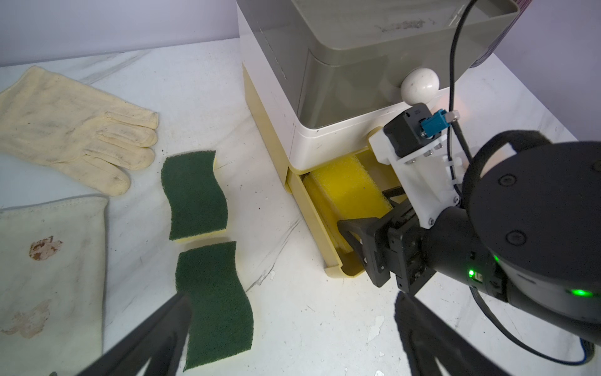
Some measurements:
### What is the maximum extent of the green scourers located at x=195, y=195?
a) 11.2 centimetres
b) 8.0 centimetres
a)

### Checking: how far is the green scourers located at x=195, y=195 from my camera right now?
a) 13.2 centimetres
b) 27.8 centimetres
c) 58.3 centimetres
b)

